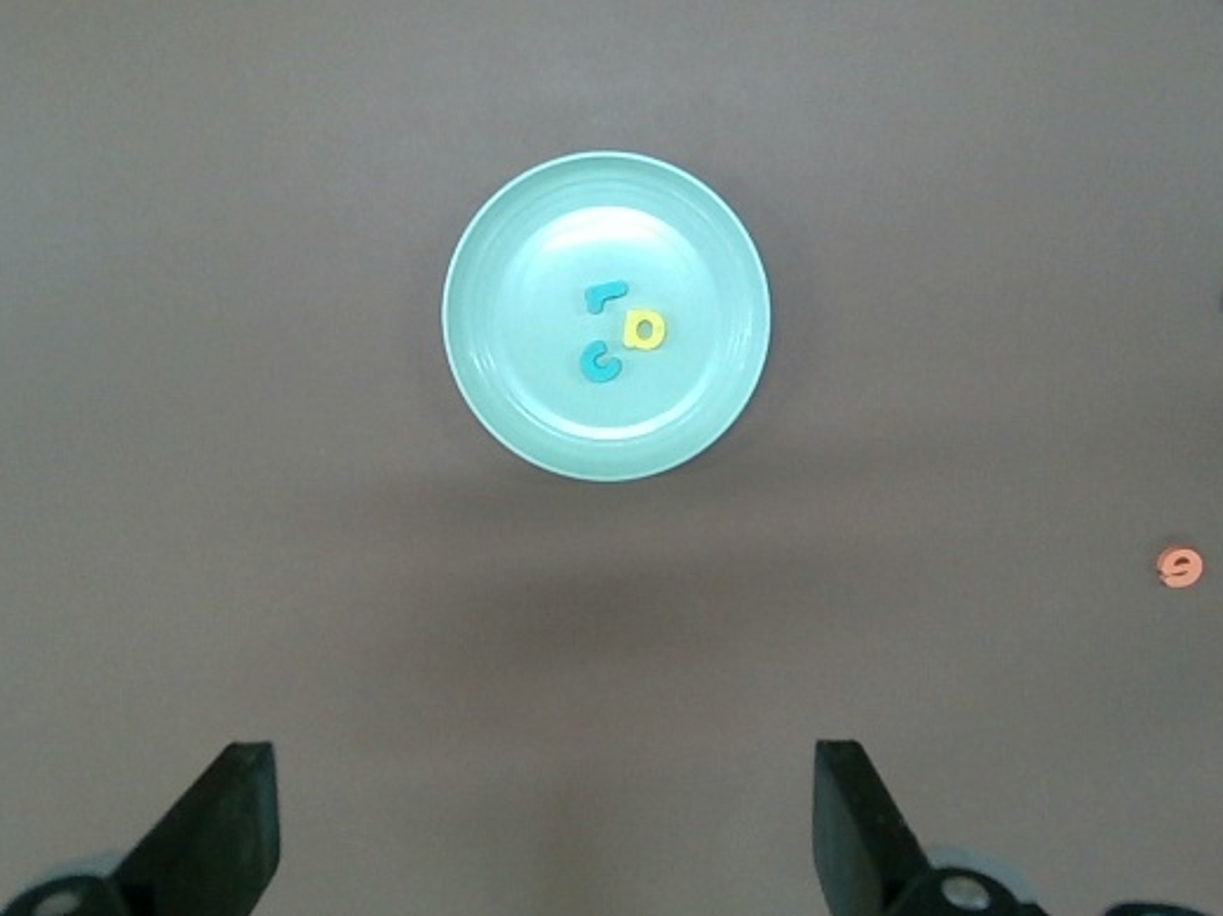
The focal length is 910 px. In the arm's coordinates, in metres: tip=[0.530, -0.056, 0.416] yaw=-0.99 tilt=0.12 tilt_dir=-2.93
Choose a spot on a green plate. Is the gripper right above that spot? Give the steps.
Green plate: at (526, 393)
Where the gripper would land: (618, 384)
Error right in the image: about -0.056 m
Error up in the image: about -0.004 m
Image right, in the arm's axes = (cos(yaw), sin(yaw)) = (cos(-0.99), sin(-0.99)) = (0.549, -0.836)
Image up, in the arm's axes = (-sin(yaw), cos(yaw)) = (0.836, 0.549)
Move = error right * image right + error up * image up = -0.056 * (0.549, -0.836) + (-0.004) * (0.836, 0.549) = (-0.034, 0.045) m
New position = tip + move = (0.530, -0.056) + (-0.034, 0.045) = (0.496, -0.011) m
Distance to move = sqrt((-0.034)^2 + 0.045^2) = 0.056 m
Lined up (within 0.02 m)? 0.056 >= 0.02, so no
